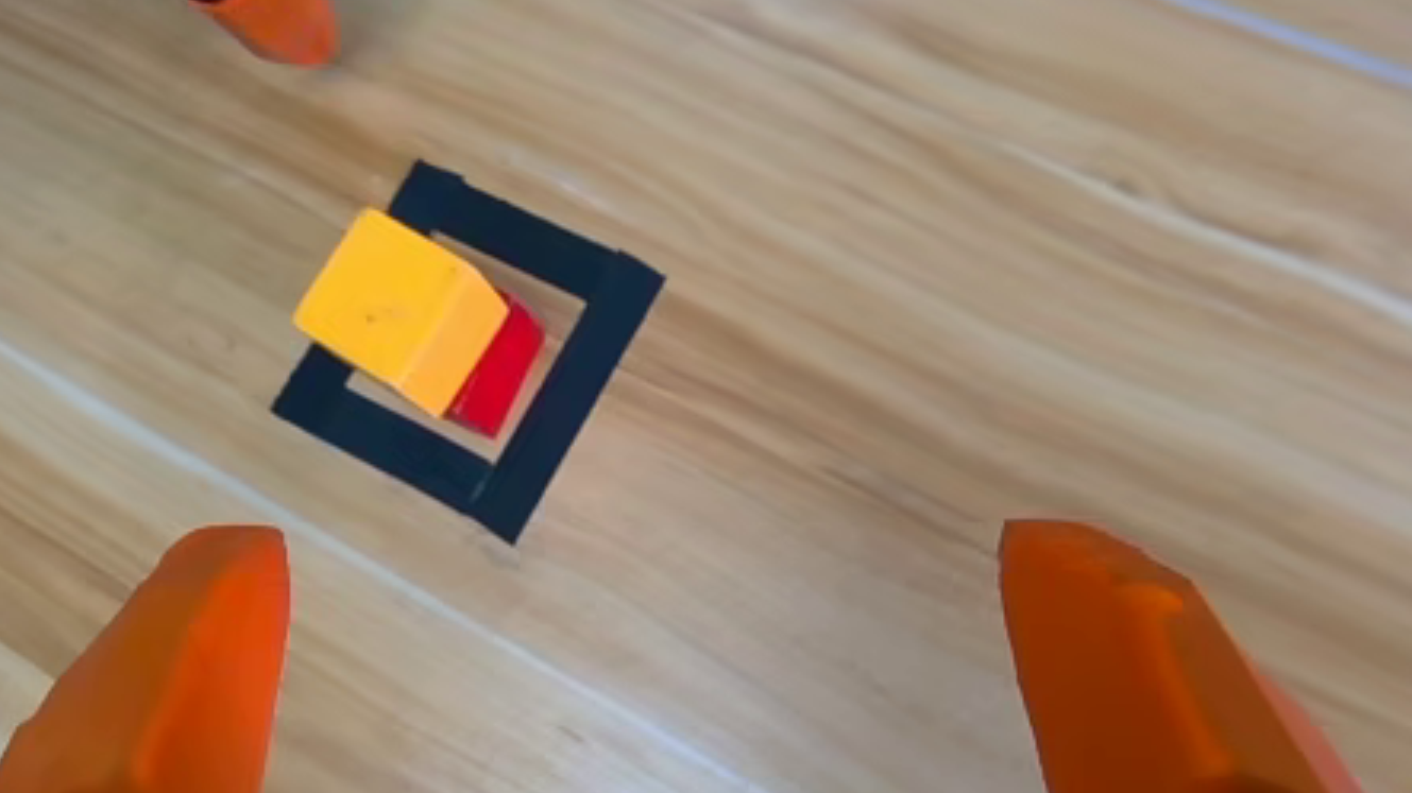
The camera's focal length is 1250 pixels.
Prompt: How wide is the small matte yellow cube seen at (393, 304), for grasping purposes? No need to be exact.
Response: I'd estimate 5 centimetres.

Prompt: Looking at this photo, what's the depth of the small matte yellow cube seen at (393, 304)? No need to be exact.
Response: About 35 centimetres.

